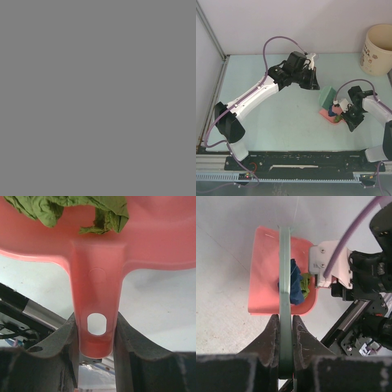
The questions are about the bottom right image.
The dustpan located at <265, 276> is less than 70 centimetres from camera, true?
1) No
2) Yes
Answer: 2
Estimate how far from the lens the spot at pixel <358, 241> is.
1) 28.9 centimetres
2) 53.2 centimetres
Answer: 2
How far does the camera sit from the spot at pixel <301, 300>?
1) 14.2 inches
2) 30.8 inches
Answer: 1
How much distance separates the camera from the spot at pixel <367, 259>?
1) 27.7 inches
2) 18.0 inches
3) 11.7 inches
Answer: 3
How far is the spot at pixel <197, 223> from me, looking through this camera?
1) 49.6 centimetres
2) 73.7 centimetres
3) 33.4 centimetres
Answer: 3
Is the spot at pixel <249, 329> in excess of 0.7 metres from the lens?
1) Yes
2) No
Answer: 2
